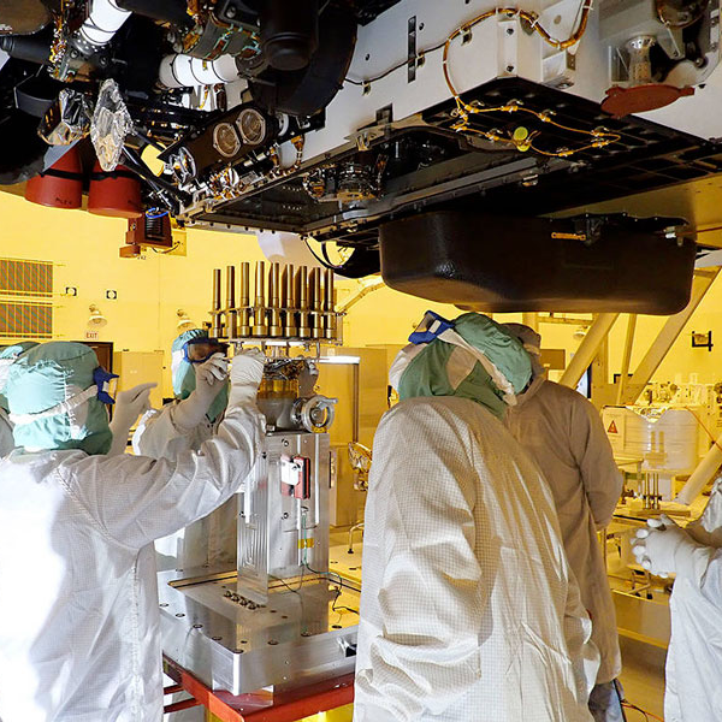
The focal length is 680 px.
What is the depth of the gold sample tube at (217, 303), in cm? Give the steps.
Opposite edges: (218, 268), (216, 337)
Actual span ≈ 26.4 cm
Span in pixels = √((218 - 216)² + (337 - 268)²) = 69 px
Depth = focal length · actual span / span in pixels = 680 · 26.4 / 69 = 260.2 cm
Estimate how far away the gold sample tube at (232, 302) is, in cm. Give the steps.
Opposite edges: (231, 265), (232, 338)
Actual span ≈ 26.5 cm
Span in pixels = √((232 - 231)² + (338 - 265)²) = 73 px
Depth = focal length · actual span / span in pixels = 680 · 26.5 / 73 = 246.8 cm
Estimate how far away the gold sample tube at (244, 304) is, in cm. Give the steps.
Opposite edges: (246, 262), (244, 338)
Actual span ≈ 26.9 cm
Span in pixels = √((246 - 244)² + (338 - 262)²) = 76 px
Depth = focal length · actual span / span in pixels = 680 · 26.9 / 76 = 240.7 cm
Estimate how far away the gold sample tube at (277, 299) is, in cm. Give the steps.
Opposite edges: (277, 263), (277, 337)
Actual span ≈ 25.9 cm
Span in pixels = 337 - 263 = 74 px
Depth = focal length · actual span / span in pixels = 680 · 25.9 / 74 = 238.0 cm
